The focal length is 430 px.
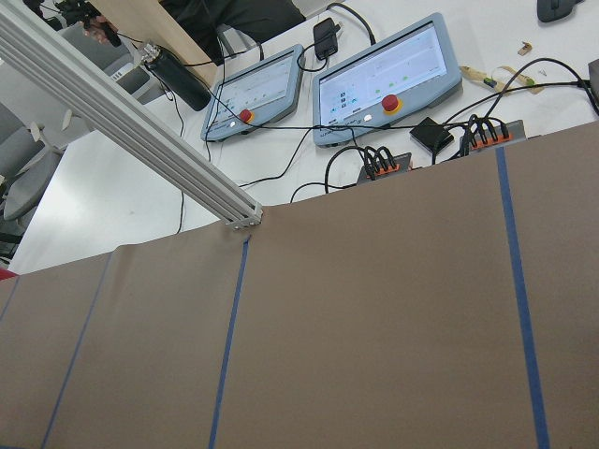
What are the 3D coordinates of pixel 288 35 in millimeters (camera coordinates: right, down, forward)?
(-33, -516, 1187)

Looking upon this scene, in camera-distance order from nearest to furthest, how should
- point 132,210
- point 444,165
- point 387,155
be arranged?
point 444,165, point 387,155, point 132,210

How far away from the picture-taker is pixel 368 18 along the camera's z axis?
1.023m

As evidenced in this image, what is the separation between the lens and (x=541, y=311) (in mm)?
432

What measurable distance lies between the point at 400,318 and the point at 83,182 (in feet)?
4.341

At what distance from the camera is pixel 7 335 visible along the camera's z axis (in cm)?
103.1

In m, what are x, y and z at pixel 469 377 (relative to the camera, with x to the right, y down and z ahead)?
(0.172, 0.157, 0.440)

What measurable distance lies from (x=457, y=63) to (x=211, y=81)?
77.1cm

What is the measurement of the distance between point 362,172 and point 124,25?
0.824 m

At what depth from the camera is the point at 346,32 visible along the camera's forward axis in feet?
3.431

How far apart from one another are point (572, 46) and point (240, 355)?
70.1 cm

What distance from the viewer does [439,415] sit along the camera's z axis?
0.437 m

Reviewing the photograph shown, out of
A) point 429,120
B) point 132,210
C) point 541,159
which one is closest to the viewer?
point 541,159

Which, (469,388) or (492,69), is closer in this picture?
(469,388)

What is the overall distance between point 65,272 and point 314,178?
0.639 meters

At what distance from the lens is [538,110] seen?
2.161 ft

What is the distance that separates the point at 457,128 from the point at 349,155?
204mm

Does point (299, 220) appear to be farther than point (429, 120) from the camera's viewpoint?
No

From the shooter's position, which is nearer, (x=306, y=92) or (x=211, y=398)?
(x=211, y=398)

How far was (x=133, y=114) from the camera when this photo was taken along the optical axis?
535mm

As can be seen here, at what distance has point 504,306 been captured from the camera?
454 mm

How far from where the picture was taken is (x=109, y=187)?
136.2cm

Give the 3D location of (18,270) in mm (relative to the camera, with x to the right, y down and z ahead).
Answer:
(-934, 158, 1428)
